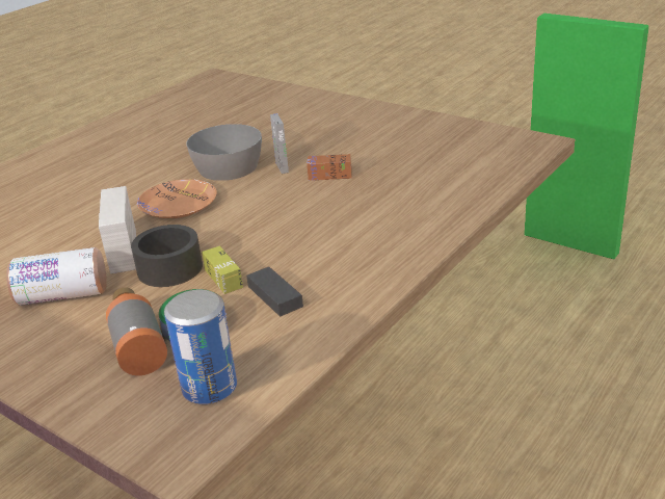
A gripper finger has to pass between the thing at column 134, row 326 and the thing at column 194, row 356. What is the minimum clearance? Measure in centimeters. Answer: 3.5 cm
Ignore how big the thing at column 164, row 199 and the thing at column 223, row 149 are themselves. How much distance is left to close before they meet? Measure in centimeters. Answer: 2.4 cm
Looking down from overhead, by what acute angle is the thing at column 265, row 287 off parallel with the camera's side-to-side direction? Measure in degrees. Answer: 57 deg
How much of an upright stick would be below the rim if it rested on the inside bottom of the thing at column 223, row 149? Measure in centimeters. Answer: 5.3 cm
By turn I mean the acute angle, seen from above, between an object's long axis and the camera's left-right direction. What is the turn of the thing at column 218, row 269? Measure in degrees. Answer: 61 deg
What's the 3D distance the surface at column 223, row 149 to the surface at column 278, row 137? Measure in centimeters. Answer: 16.1 cm
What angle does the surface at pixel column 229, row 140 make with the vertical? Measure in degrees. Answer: 16 deg
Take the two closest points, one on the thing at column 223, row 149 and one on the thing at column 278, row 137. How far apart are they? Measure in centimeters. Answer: 2.0 cm
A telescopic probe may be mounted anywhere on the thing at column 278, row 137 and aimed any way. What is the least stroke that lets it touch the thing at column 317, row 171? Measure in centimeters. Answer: 3.7 cm
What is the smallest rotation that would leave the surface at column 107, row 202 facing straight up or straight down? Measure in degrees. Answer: 0 deg
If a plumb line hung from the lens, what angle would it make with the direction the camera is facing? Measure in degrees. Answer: 59 deg
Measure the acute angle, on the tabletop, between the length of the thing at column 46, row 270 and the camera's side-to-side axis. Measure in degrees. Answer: 8 deg
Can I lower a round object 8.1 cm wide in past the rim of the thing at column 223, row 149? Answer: Yep
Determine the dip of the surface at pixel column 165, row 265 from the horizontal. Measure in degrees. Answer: 90 deg
